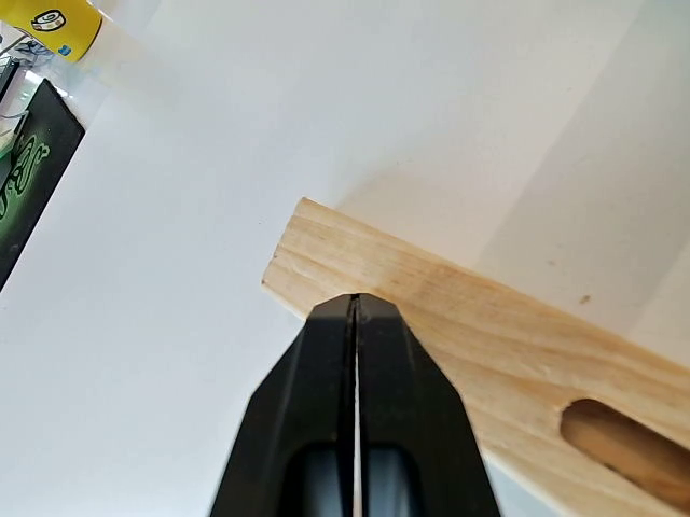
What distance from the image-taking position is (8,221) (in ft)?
1.18

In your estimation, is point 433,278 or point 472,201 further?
point 472,201

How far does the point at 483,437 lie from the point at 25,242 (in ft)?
1.39

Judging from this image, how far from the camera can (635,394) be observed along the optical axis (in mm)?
67

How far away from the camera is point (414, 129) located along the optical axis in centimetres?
12.8

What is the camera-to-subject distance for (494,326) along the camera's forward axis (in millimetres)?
84

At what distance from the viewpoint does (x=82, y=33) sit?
0.36m

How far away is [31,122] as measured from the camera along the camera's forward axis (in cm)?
41.4

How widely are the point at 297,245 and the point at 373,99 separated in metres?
0.07

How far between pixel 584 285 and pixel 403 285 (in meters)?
0.05

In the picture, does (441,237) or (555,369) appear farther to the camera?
(441,237)

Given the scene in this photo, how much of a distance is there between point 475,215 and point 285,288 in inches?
2.79

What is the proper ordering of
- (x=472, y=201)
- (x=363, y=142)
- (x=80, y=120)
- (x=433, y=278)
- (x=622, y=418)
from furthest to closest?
(x=80, y=120) → (x=363, y=142) → (x=472, y=201) → (x=433, y=278) → (x=622, y=418)

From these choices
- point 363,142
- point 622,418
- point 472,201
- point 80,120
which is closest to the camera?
point 622,418

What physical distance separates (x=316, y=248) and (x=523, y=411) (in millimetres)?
78

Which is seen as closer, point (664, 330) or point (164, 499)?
point (664, 330)

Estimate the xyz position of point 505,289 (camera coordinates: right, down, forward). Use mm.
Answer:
(40, 2, 85)

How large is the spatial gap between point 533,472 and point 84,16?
0.56m

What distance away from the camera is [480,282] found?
3.42 inches

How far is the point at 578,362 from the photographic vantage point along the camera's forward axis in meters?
0.07

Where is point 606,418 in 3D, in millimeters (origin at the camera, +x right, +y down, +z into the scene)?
(55, 30, 71)

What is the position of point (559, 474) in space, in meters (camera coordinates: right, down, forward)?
(0.045, 0.042, 0.071)

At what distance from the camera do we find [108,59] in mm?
324
